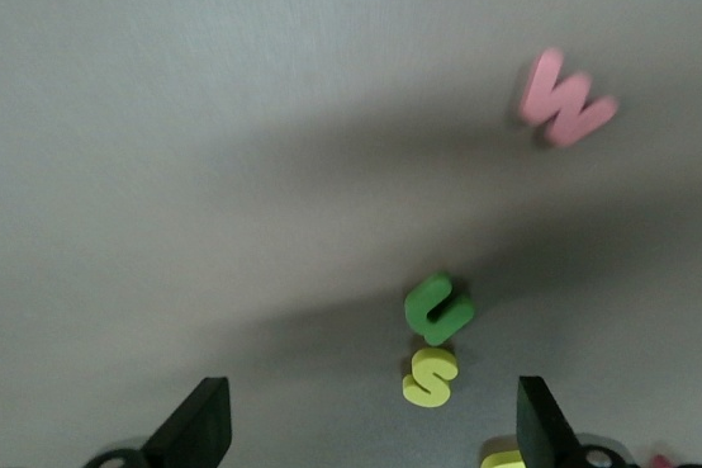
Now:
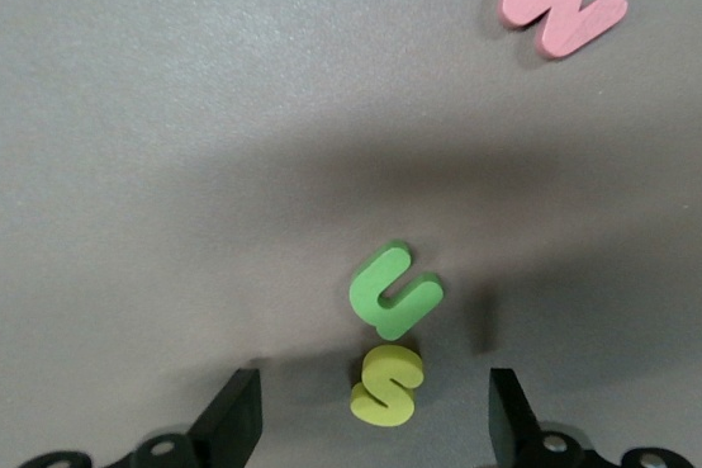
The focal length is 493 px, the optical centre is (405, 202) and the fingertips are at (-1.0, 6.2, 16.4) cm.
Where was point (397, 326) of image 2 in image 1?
[439, 336]
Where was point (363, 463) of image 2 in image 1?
[408, 433]
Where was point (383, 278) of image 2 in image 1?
[430, 302]
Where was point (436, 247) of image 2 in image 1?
[471, 278]
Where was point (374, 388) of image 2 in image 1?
[420, 379]
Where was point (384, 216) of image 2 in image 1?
[432, 255]
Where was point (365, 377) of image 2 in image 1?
[414, 371]
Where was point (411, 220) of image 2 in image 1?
[452, 258]
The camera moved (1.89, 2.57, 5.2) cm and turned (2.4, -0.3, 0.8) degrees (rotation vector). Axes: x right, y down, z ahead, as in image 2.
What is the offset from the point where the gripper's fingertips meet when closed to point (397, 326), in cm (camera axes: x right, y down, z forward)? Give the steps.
Match in image 1: (439, 336)
Lens distortion: small
Without the rotation = (439, 336) rotated by (-2.4, 0.3, -0.8) degrees = (444, 358)
Parallax in x = 444 - 397 = 47 px
Pixels from centre = 444 - 405 = 39 px
Depth = (focal length × move right - pixels from centre × move ahead) / parallax = (493 × 1.89 - 39 × 5.2) / 47 = (931.77 - 202.8) / 47 = 728.97 / 47 = 15.5 cm
Right of the camera = (x - centre x) × depth / focal length = (397 - 405) × 15.5 / 493 = -0.3 cm
Down from the camera = (y - centre y) × depth / focal length = (326 - 202) × 15.5 / 493 = 3.9 cm
From the fingertips = (right, down, depth) - fingertips = (-0.3, 3.9, 15.5) - (-1.0, 6.2, 16.4) = (0.7, -2.3, -0.9) cm
Between the fingers? no
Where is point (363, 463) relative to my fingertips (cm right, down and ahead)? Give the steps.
Match in image 1: (408, 433)
Lens distortion: small
Without the rotation = (408, 433) rotated by (-2.4, 0.3, -0.8) degrees = (414, 459)
Parallax in x = 414 - 363 = 51 px
Pixels from centre = 414 - 405 = 9 px
Depth = (focal length × move right - pixels from centre × move ahead) / parallax = (493 × 1.89 - 9 × 5.2) / 51 = (931.77 - 46.8) / 51 = 884.97 / 51 = 17.4 cm
Right of the camera = (x - centre x) × depth / focal length = (363 - 405) × 17.4 / 493 = -1.5 cm
Down from the camera = (y - centre y) × depth / focal length = (463 - 202) × 17.4 / 493 = 9.2 cm
From the fingertips = (right, down, depth) - fingertips = (-1.5, 9.2, 17.4) - (-1.0, 6.2, 16.4) = (-0.5, 3.0, 1.0) cm
Between the fingers? no
